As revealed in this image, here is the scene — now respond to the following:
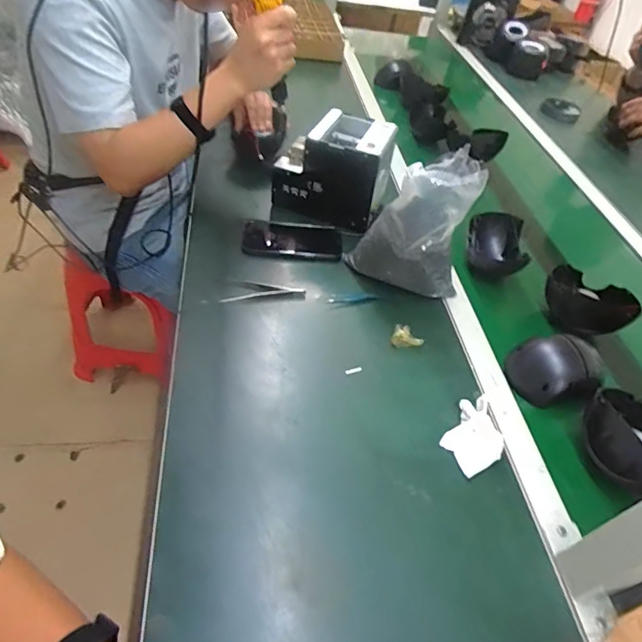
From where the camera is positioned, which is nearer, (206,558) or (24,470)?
(206,558)

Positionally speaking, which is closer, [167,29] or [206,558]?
[206,558]

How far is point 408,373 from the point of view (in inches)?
24.36

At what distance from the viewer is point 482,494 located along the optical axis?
0.510m

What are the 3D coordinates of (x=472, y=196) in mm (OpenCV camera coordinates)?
(196, -161, 598)

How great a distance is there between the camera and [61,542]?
3.735 ft

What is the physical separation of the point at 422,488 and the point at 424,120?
876 mm

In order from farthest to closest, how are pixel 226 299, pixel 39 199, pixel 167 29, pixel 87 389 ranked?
pixel 87 389 > pixel 39 199 > pixel 167 29 > pixel 226 299

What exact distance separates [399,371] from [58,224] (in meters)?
0.827

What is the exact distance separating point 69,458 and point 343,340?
971 millimetres

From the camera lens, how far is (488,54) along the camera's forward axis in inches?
63.24

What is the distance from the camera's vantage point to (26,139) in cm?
212.4

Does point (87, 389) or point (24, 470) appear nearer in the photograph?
point (24, 470)

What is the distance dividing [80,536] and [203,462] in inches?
35.43

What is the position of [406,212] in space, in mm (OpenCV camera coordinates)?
(117, -150, 639)

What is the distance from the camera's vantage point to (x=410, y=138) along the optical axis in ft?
3.676

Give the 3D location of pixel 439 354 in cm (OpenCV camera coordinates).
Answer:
(16.4, 4.6, 64.4)

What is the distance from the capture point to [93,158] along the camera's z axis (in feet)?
2.516

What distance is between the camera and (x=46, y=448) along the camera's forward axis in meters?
1.226

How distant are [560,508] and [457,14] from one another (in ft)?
6.240

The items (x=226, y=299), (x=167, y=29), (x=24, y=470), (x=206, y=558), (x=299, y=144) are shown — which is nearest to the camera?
(x=206, y=558)

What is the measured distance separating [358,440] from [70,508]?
38.28 inches

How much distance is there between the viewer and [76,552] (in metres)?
1.142
